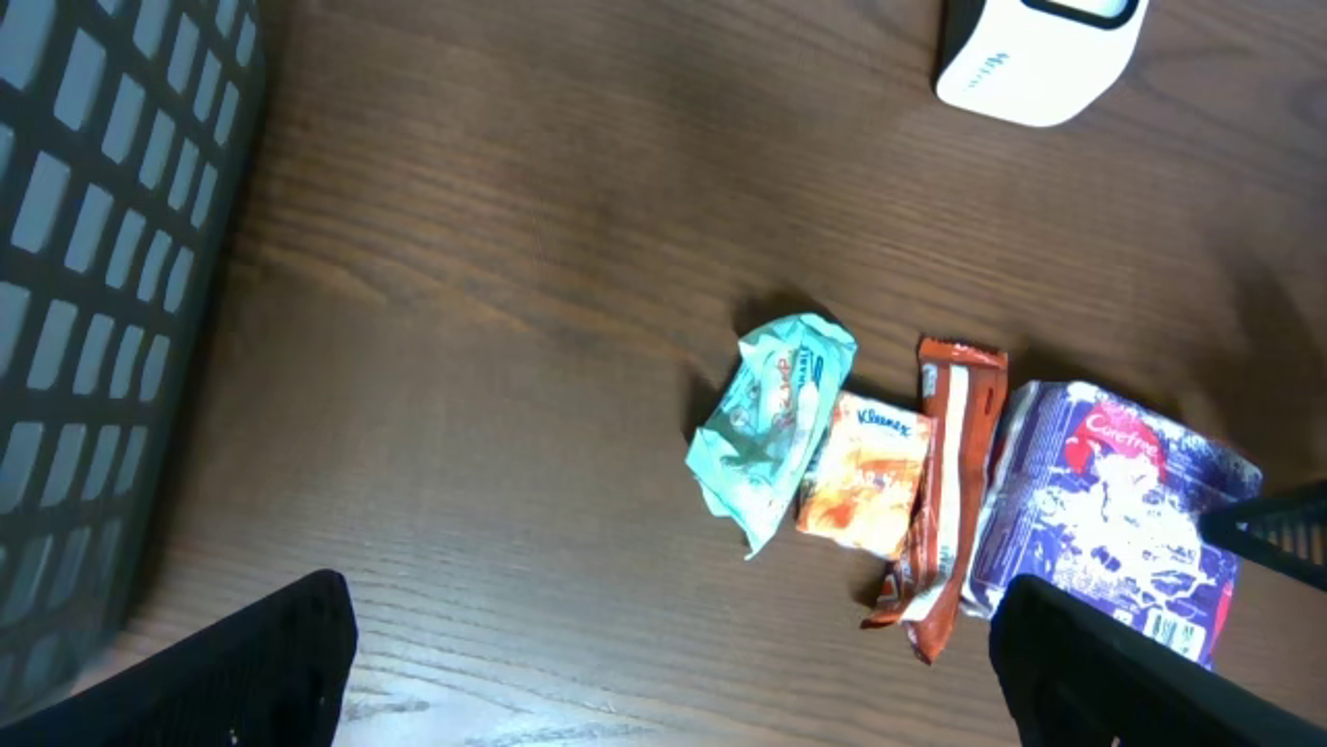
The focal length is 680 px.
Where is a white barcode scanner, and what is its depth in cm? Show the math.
Pixel: (1033, 52)
Edge pixels: (942, 63), (1126, 63)
Apparent size = 1126 - 942 = 184 px
Physical size: about 9.2 cm
Distance = focal length * physical size / apparent size = 680 * 9.2 / 184 = 34.0 cm
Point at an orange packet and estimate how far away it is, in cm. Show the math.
Pixel: (965, 372)
Edge pixels: (908, 637), (968, 345)
Apparent size = sqrt((968 - 908)^2 + (637 - 345)^2) = 298 px
Physical size: about 15.8 cm
Distance = focal length * physical size / apparent size = 680 * 15.8 / 298 = 36.1 cm
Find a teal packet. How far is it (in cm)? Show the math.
Pixel: (753, 445)
Edge pixels: (720, 516), (815, 316)
Apparent size = sqrt((815 - 720)^2 + (516 - 316)^2) = 221 px
Physical size: about 11.0 cm
Distance = focal length * physical size / apparent size = 680 * 11.0 / 221 = 33.8 cm
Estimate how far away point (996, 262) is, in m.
0.392
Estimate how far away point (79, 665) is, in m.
0.264
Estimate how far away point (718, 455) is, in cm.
30.7
